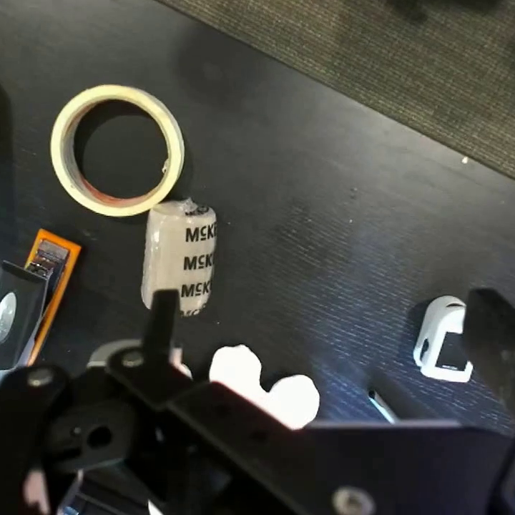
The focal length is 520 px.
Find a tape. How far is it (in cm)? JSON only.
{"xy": [64, 146], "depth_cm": 37.9}
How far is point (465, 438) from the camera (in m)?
0.09
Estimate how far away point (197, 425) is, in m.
0.09
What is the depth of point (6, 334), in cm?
36.1
